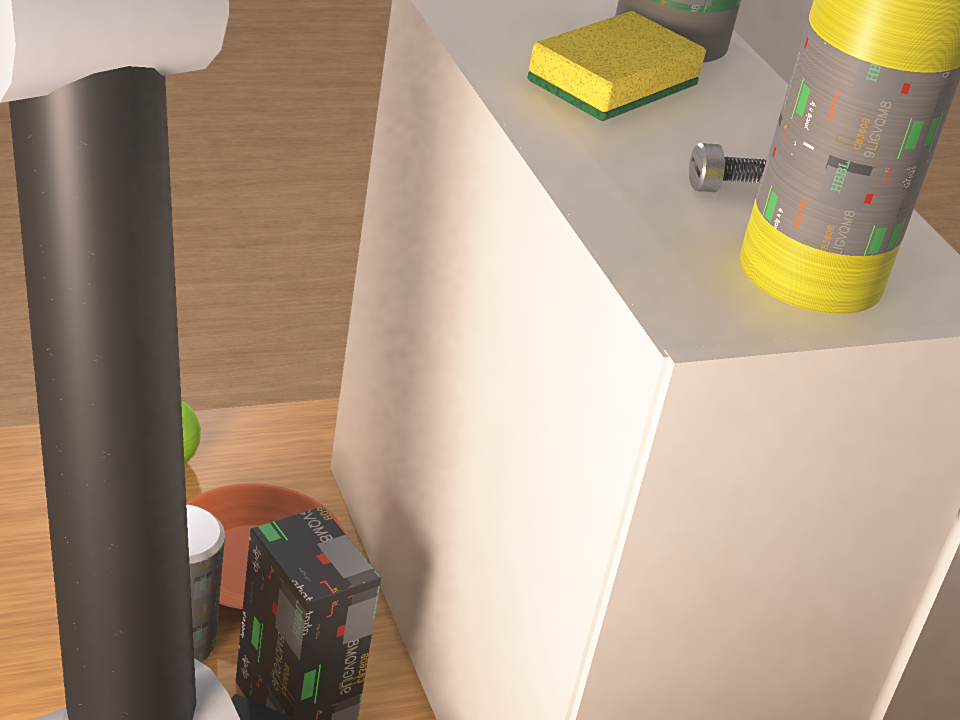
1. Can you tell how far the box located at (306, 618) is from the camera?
~45.6 inches
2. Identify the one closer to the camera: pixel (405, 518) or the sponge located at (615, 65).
the sponge located at (615, 65)
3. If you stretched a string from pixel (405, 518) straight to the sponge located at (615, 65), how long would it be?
~16.5 inches
